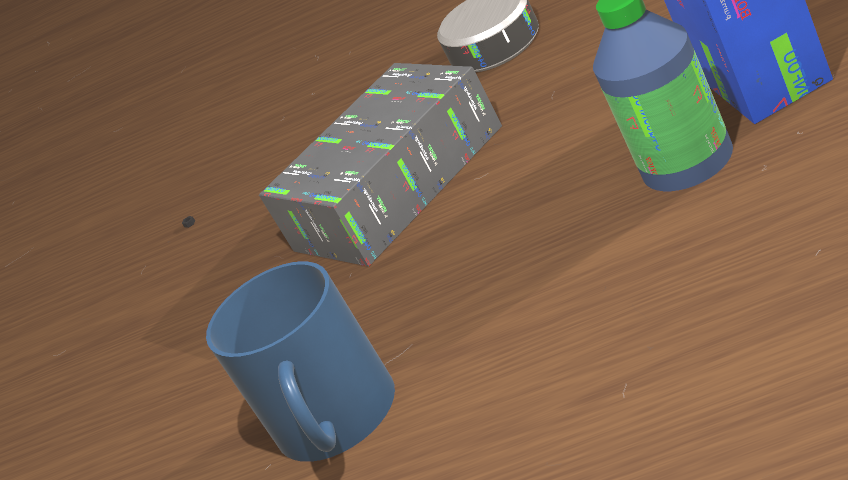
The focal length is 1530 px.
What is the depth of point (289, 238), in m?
1.20
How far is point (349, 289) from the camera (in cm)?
113.5
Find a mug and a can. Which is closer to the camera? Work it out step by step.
Mug: pixel (302, 364), depth: about 94.8 cm
Can: pixel (487, 32), depth: about 129.2 cm
Depths: 94.8 < 129.2
Closer: mug
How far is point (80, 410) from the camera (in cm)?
116.9
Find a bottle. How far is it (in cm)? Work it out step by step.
Location: (659, 97)
Edge pixels: (610, 108), (701, 70)
Apparent size = sqrt((701 - 610)^2 + (108 - 70)^2) = 99 px
Physical size: about 6.5 cm
Distance from the camera = focal length * physical size / apparent size = 1530 * 6.5 / 99 = 100.5 cm
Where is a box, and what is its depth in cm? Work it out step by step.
Location: (381, 162)
Edge pixels: (293, 250), (475, 73)
Apparent size = sqrt((475 - 293)^2 + (250 - 73)^2) = 254 px
Physical size: about 20.0 cm
Distance from the camera = focal length * physical size / apparent size = 1530 * 20.0 / 254 = 120.5 cm
